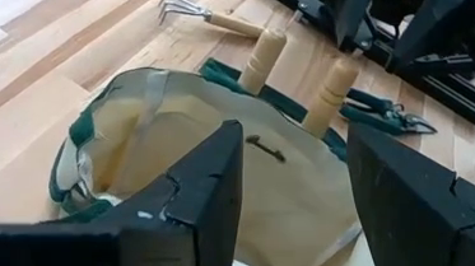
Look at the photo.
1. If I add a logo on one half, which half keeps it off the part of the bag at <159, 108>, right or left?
Right
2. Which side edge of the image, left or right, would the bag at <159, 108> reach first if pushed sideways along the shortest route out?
Left
